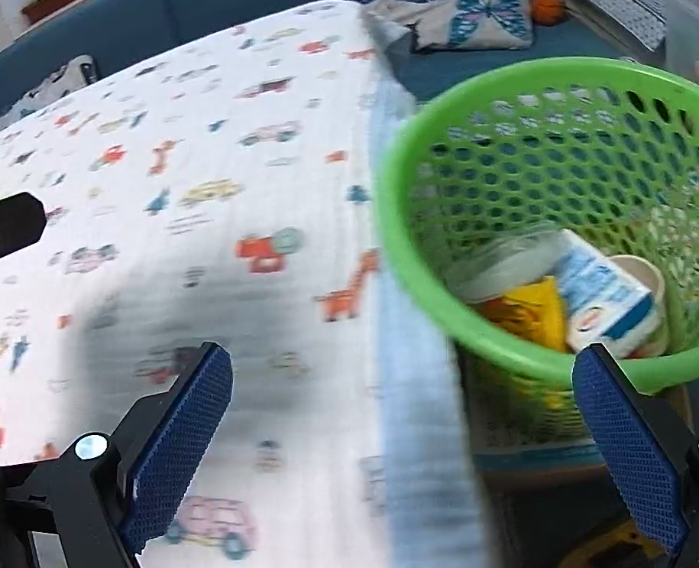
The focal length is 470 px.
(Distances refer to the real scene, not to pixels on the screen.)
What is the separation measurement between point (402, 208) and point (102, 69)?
1.425 m

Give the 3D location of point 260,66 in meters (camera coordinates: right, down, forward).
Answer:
(-0.099, -0.226, 0.455)

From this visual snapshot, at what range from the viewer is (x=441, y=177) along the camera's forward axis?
0.332 metres

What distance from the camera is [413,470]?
0.586 ft

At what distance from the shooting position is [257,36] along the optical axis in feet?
1.704

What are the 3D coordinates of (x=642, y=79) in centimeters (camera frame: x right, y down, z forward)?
(22.3, -15.2, 28.4)

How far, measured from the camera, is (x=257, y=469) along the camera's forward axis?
195mm

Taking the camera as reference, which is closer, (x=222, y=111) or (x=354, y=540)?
(x=354, y=540)

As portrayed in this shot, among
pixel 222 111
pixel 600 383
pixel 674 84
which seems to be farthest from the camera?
pixel 222 111

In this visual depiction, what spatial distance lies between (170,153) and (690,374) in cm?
40.6

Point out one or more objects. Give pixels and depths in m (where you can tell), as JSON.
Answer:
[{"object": "whitish cup", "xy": [498, 263]}, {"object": "yellow wrapper", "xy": [525, 313], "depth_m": 0.279}, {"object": "blue-and-white carton", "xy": [609, 293], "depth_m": 0.283}, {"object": "vehicle-print cloth", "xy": [215, 156], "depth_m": 0.357}, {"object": "green mesh basket", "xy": [551, 76]}]

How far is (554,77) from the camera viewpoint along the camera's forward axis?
317 millimetres

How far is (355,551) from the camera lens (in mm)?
164

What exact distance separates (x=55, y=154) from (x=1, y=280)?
0.660 feet

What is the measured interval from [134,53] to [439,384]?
1.446 metres

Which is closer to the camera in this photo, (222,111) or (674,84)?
(674,84)

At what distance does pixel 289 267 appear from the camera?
263 mm

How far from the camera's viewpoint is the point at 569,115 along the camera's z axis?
337 millimetres
